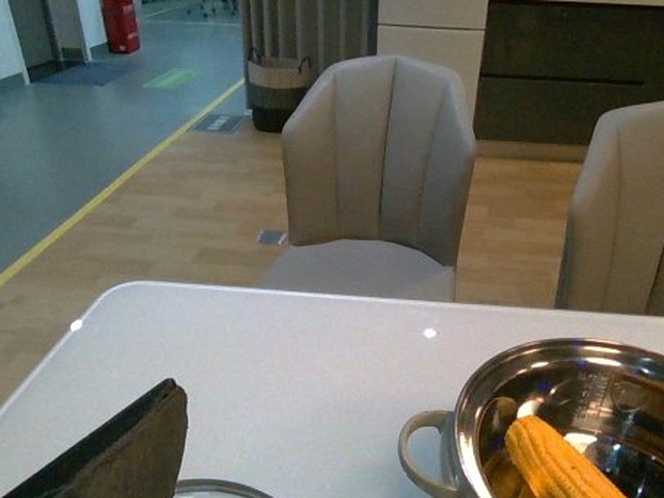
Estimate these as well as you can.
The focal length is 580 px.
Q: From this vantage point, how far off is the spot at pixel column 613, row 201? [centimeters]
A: 110.6 centimeters.
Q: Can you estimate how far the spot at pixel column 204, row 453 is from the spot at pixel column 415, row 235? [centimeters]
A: 108.0 centimeters.
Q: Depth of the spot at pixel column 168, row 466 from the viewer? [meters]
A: 0.092 meters.
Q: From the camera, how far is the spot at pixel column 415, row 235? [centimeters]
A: 155.3 centimeters.
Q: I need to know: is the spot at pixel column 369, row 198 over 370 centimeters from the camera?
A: No.
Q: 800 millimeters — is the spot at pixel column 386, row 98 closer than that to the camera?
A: No.
